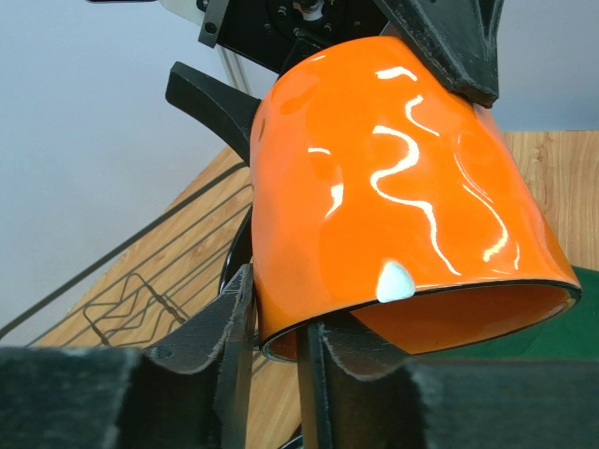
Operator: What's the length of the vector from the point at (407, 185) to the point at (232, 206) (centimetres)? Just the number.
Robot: 65.1
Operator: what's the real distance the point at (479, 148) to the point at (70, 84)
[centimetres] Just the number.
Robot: 65.5
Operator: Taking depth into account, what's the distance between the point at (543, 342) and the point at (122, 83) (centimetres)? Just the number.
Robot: 69.7
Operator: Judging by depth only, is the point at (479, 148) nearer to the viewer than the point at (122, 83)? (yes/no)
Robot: Yes.
